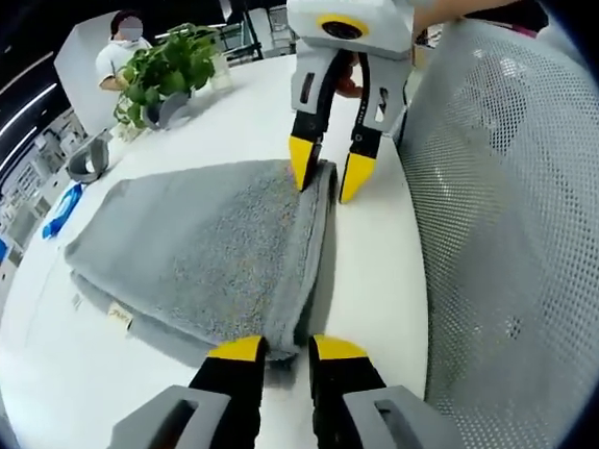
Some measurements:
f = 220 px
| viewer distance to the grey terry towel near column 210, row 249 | 0.160 metres |
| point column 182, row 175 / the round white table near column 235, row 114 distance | 0.242 metres |
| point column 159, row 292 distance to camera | 0.137 metres |
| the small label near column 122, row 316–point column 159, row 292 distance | 0.062 metres |
